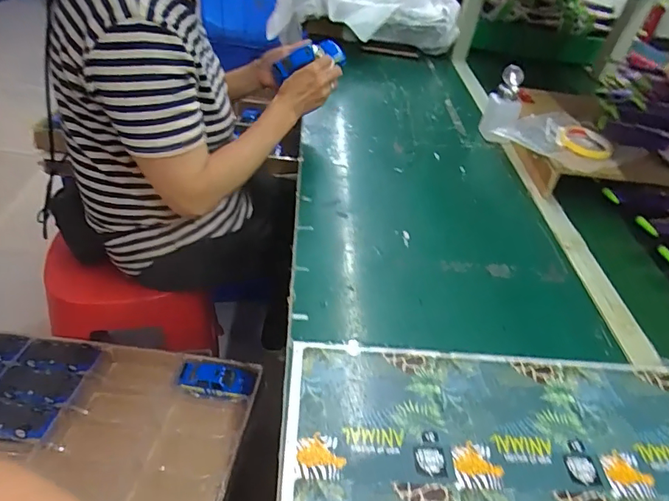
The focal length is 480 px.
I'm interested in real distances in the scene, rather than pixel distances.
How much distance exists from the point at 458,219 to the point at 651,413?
34.9cm

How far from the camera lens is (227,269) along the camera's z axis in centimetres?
106.7

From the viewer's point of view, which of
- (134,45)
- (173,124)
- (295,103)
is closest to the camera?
(134,45)

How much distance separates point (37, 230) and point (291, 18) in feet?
5.26

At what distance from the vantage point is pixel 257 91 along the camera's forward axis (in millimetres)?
908

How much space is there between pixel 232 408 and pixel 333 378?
40.0cm

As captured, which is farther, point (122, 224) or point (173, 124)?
point (122, 224)

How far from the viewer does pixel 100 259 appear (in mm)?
980

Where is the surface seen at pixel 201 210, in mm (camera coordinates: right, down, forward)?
(-209, -64, 747)

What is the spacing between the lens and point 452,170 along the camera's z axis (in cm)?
84.9

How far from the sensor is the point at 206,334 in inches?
38.02

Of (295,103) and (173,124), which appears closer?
(173,124)

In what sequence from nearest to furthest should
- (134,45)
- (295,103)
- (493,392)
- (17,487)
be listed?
(17,487) < (493,392) < (134,45) < (295,103)

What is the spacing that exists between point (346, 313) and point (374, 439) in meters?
0.16

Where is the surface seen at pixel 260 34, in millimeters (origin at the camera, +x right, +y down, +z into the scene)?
(-343, -1004, 2212)

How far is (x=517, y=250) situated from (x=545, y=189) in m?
0.19

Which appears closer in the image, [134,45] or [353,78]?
[134,45]

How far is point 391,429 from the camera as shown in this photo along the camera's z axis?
45.5 centimetres

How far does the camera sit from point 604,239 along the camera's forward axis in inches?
30.94

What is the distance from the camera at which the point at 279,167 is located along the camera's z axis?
111.6cm

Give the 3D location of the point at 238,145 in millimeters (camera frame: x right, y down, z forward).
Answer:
(-145, -158, 716)

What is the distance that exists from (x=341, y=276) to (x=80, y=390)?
570 millimetres

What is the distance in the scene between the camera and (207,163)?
686 mm
